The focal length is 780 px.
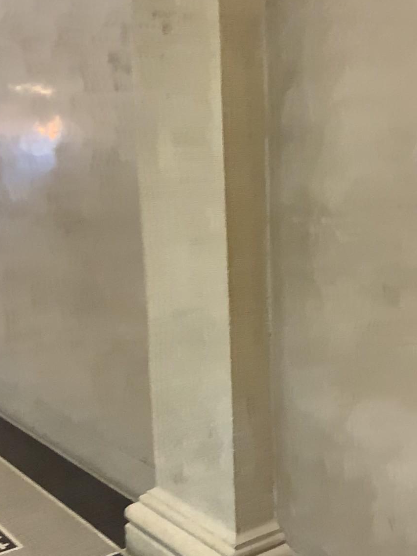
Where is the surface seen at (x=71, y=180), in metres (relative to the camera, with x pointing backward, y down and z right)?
(-3.75, -0.46, -0.64)

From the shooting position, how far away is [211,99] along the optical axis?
247 centimetres

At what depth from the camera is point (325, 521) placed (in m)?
2.53

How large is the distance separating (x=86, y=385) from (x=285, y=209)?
1775 millimetres

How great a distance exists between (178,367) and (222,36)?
1.15m

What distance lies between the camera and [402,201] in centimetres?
212

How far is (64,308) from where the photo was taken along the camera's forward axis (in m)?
4.00

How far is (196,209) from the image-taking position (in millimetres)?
2614

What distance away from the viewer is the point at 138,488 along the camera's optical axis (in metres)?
3.57

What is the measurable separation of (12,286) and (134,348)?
139cm

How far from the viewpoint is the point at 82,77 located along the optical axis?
3.54 meters

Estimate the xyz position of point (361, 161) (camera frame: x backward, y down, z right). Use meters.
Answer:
(-2.23, -0.33, 0.43)

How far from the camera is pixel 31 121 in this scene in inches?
160

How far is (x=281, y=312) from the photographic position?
2597 millimetres

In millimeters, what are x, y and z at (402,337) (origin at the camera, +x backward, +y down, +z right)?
(-2170, 168, 543)
